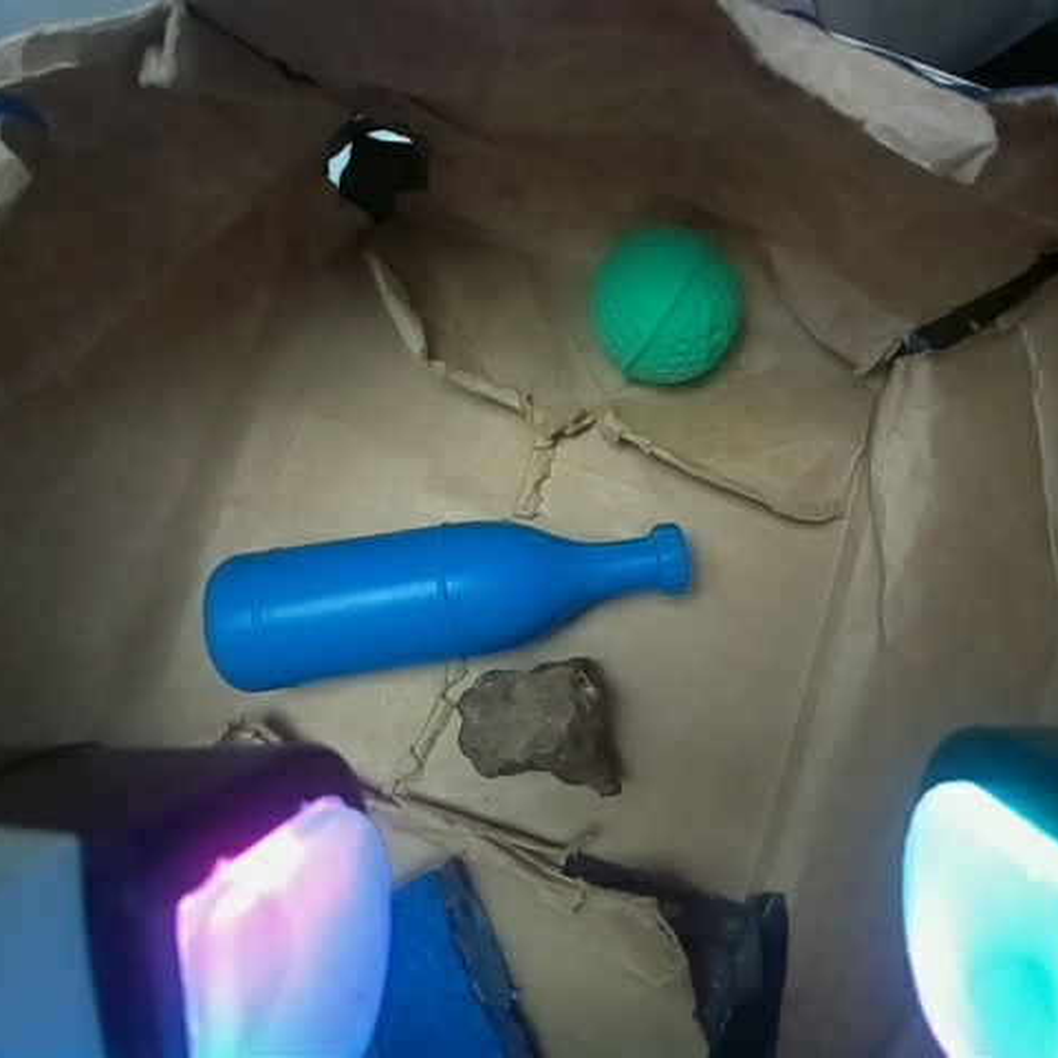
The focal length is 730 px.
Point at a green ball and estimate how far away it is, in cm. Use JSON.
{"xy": [664, 307], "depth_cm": 17.5}
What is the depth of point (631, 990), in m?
0.170
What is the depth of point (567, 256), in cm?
20.7
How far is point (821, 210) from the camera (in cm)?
16.3
